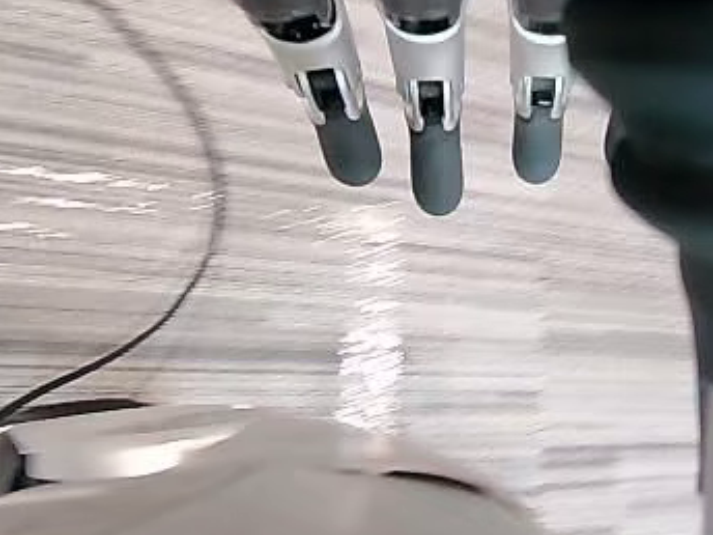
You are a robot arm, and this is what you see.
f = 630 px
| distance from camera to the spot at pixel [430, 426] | 559 mm |
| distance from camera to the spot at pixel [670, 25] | 45 mm |
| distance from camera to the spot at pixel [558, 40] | 127 mm |
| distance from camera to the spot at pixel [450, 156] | 172 mm |
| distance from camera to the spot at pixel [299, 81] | 157 mm |
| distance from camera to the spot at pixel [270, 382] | 531 mm |
